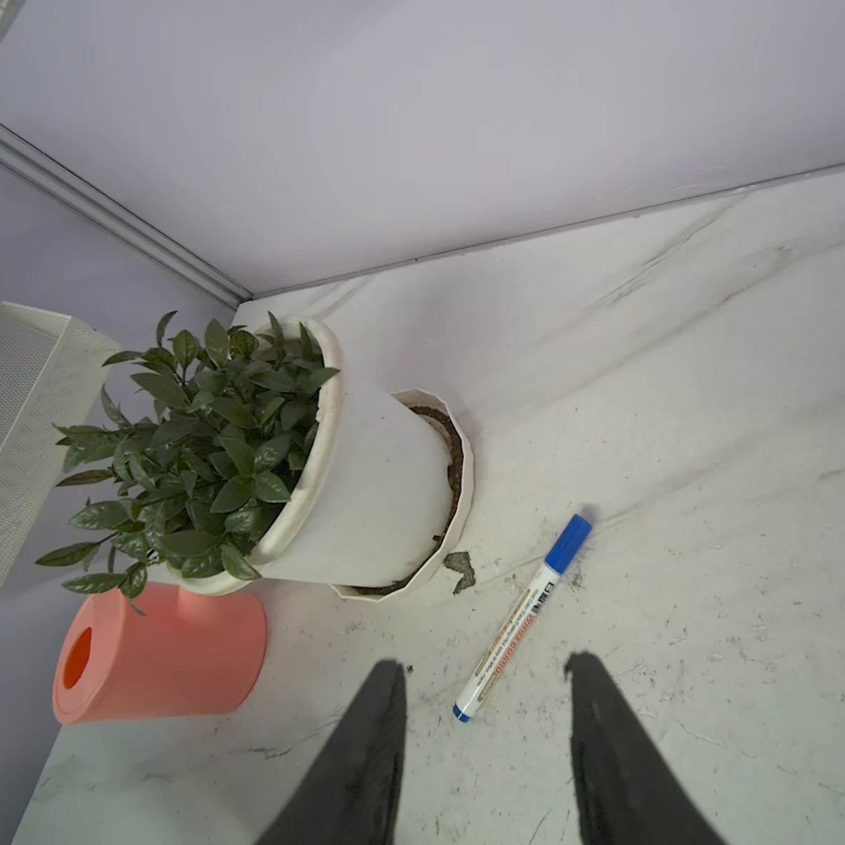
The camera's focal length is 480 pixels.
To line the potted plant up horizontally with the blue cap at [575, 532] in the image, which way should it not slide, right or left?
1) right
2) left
2) left
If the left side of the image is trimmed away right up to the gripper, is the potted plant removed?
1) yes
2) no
1) yes
